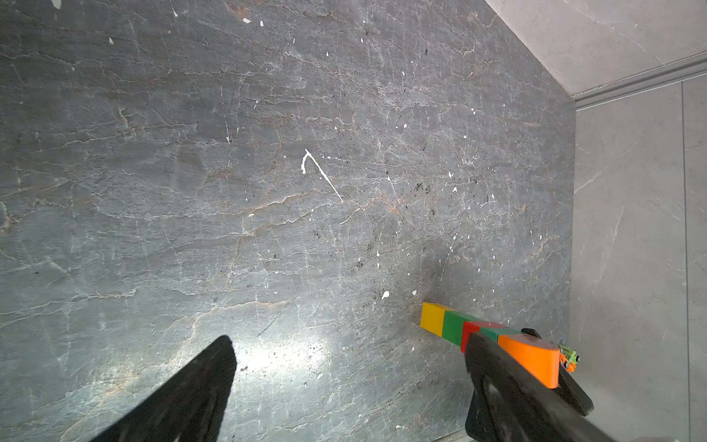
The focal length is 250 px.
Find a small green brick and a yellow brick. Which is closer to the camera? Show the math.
Small green brick: at (455, 318), depth ≈ 30.2 cm
Yellow brick: at (433, 310), depth ≈ 33.7 cm
Compare the depths: 30.2 < 33.7
Closer to the camera: small green brick
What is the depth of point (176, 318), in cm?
20.5
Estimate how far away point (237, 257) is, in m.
0.230
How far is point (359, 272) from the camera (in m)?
0.300
